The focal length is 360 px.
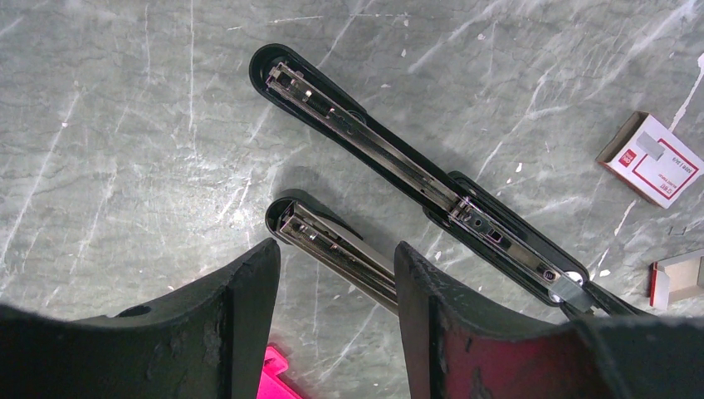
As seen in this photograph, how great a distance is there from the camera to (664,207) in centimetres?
25.5

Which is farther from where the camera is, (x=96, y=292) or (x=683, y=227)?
(x=683, y=227)

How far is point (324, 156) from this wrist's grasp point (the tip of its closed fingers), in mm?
88

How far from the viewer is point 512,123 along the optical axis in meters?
0.23

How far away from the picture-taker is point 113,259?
233mm

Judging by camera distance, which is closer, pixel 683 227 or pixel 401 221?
pixel 401 221

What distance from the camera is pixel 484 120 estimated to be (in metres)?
0.23

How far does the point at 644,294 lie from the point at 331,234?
27.9cm

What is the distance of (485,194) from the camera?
9.31 inches

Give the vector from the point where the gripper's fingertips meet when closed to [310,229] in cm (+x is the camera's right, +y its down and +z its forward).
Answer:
(-1.8, -0.1, 6.4)

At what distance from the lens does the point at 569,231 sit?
267 mm

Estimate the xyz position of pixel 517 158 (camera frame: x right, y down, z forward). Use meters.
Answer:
(0.112, -0.029, 0.239)

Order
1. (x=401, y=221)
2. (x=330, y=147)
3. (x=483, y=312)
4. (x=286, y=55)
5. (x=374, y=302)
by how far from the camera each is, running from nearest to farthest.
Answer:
(x=483, y=312) → (x=286, y=55) → (x=330, y=147) → (x=401, y=221) → (x=374, y=302)

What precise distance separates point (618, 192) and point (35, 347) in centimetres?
31.9

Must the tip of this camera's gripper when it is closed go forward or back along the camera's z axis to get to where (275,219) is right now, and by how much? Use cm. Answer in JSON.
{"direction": "forward", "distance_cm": 6.0}

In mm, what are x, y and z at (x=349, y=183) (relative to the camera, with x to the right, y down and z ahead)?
(-1, -12, 233)

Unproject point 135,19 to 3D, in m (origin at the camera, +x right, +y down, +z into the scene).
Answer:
(-0.112, -0.095, 0.185)

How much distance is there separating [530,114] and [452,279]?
17.4 centimetres

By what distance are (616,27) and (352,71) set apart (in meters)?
0.16

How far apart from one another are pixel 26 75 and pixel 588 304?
0.34 metres

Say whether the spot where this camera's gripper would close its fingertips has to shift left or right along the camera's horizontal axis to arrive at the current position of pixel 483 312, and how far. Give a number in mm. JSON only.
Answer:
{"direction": "right", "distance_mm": 34}

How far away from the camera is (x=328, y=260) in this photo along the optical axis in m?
0.22

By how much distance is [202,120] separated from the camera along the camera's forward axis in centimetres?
20.8

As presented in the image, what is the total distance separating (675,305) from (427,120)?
28.7 centimetres

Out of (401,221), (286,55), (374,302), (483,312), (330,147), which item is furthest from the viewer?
(374,302)

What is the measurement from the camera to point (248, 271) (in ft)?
0.34

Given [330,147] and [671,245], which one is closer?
[330,147]
